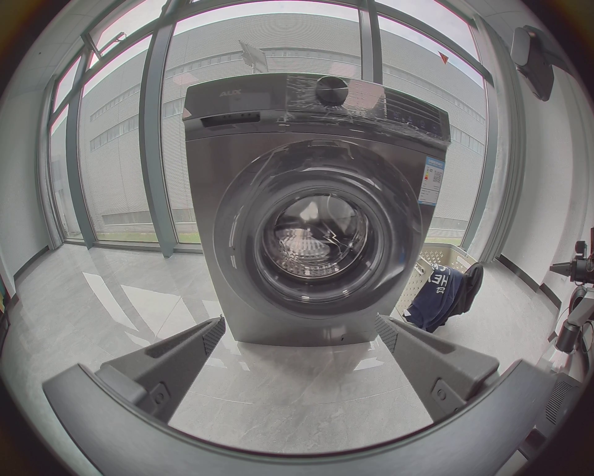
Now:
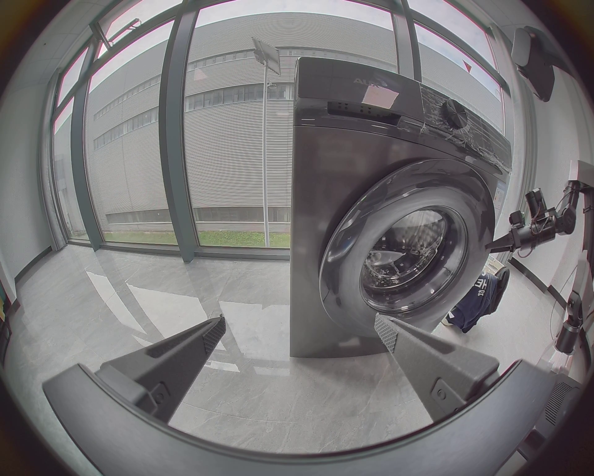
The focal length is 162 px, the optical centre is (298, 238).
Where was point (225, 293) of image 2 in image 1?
[194, 284]
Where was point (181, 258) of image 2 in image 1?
[161, 254]
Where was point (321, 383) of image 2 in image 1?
[259, 368]
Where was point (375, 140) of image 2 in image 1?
[240, 139]
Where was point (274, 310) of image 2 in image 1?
hidden
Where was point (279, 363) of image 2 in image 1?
[226, 346]
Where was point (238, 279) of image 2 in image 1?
[208, 272]
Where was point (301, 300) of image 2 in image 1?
[219, 281]
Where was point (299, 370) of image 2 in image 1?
[241, 353]
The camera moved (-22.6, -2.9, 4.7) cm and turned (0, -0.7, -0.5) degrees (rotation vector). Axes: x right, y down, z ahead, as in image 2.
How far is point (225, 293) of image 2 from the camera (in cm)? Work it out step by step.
Same point in image 1: (194, 284)
Lens distortion: too large to triangulate
Depth by eye ≈ 82.8 cm
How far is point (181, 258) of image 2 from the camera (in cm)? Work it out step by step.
Same point in image 1: (161, 254)
Lens distortion: too large to triangulate
Depth by eye ≈ 110.0 cm
